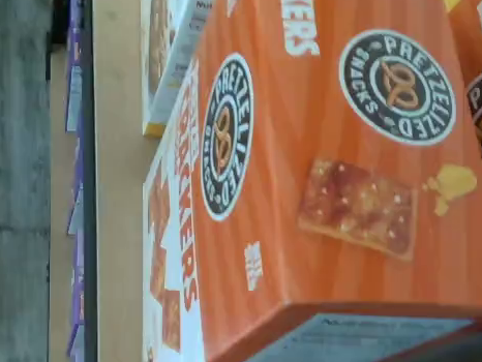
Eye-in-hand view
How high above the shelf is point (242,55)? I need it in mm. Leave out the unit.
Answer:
193
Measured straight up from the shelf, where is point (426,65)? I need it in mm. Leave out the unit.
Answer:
207
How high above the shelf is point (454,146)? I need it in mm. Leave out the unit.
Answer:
206
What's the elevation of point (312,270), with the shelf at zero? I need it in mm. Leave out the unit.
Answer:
209
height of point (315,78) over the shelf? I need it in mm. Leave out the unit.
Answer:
209
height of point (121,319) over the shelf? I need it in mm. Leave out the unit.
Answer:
0
